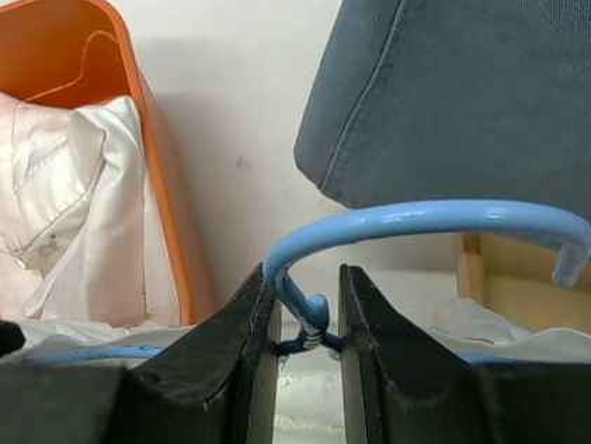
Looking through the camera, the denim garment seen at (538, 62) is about 240 mm away.
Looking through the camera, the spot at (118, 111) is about 398 mm away.
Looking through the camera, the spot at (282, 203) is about 561 mm away.
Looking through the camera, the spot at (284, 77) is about 616 mm away.
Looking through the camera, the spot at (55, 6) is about 488 mm away.
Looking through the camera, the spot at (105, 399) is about 33 mm away.
